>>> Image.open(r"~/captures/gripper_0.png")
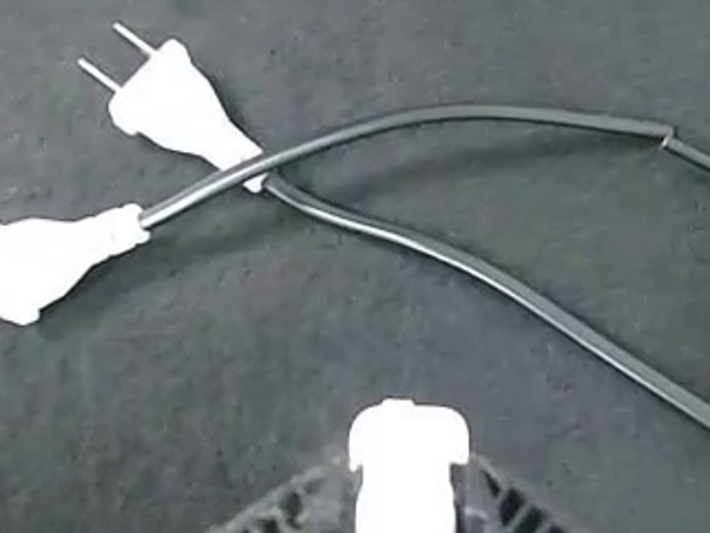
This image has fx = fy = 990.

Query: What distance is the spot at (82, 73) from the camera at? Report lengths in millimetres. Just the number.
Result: 270
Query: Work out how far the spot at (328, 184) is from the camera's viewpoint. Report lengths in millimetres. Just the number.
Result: 248
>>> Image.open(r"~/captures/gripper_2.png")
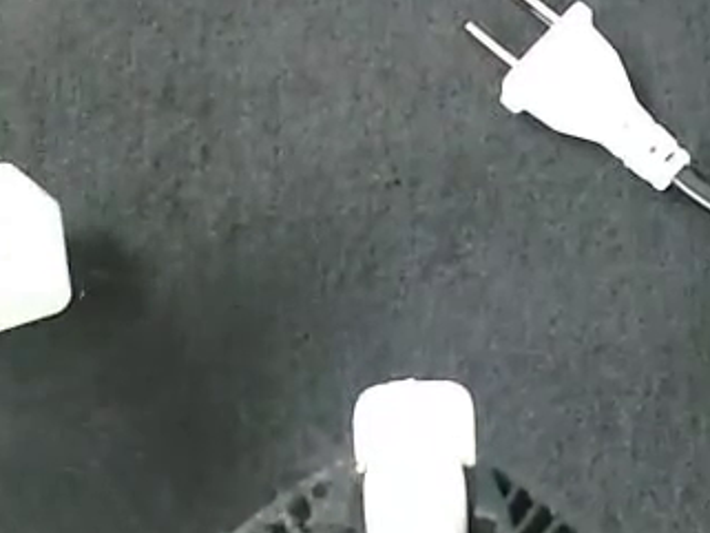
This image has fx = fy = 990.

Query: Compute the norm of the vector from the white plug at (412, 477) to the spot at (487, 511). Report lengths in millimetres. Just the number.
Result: 11
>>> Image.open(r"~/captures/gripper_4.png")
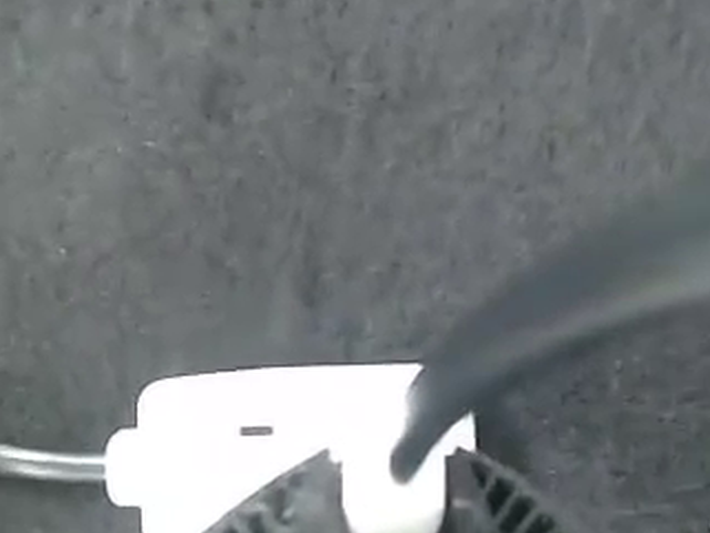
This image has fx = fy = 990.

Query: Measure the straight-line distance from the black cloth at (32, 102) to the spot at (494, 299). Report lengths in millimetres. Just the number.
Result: 83
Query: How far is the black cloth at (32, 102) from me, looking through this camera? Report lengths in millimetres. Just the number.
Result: 175
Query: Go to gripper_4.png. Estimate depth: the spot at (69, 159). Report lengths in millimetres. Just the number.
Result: 173
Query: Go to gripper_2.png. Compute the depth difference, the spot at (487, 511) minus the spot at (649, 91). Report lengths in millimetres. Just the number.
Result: -89
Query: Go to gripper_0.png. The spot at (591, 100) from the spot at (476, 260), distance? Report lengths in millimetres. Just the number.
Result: 49
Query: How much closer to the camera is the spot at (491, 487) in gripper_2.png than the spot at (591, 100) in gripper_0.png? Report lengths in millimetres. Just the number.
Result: 118
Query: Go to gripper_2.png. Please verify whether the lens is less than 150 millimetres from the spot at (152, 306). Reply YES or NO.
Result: NO
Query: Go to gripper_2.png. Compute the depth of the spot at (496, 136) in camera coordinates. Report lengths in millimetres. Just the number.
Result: 216
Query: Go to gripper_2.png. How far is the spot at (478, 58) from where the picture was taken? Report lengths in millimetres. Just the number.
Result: 221
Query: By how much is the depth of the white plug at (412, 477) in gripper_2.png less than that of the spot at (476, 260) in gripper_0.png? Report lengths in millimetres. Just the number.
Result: 110
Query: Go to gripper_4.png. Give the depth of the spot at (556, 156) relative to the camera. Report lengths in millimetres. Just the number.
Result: 156
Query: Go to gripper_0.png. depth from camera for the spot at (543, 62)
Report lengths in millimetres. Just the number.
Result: 246
